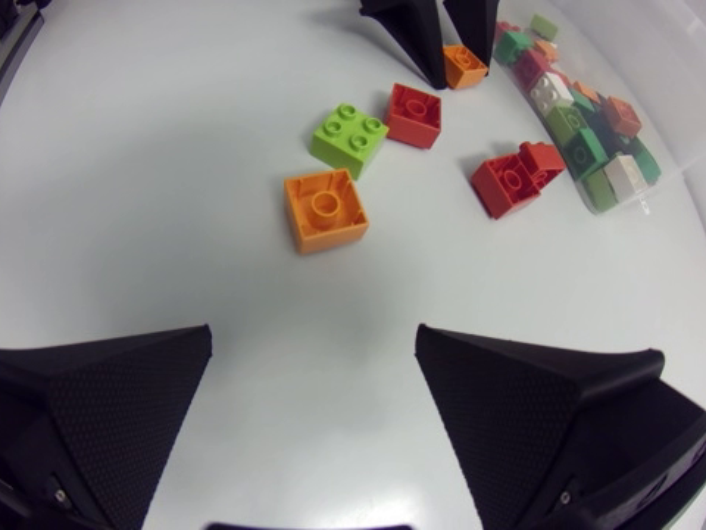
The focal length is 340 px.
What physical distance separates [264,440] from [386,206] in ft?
0.440

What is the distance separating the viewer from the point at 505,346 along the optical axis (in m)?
0.075

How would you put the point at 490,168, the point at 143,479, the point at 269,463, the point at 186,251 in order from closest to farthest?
the point at 143,479, the point at 269,463, the point at 186,251, the point at 490,168

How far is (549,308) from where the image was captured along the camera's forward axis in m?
0.185

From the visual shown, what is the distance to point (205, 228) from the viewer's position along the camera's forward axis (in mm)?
156

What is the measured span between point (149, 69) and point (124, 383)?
0.234 m

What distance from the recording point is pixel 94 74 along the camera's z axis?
173mm

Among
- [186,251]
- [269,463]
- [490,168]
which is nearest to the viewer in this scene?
[269,463]

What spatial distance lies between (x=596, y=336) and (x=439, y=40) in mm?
234

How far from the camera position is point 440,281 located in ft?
0.571

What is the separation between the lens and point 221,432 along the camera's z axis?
0.420 feet

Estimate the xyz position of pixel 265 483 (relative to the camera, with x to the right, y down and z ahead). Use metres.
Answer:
(-0.036, 0.100, 0.124)

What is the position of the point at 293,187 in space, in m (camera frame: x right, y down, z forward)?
(-0.028, -0.036, 0.153)

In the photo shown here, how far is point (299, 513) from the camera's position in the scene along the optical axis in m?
0.123

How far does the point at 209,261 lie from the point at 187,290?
1.8cm

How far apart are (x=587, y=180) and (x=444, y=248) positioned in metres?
0.156

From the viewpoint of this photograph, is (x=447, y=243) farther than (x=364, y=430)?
Yes

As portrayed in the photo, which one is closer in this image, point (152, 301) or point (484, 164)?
point (152, 301)

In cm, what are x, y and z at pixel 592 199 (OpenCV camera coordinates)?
(19.7, -4.9, 21.8)

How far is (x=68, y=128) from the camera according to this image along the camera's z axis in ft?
0.507

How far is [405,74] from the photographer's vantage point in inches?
8.91

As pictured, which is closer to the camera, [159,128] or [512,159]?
[159,128]

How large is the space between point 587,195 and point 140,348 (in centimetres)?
29.8
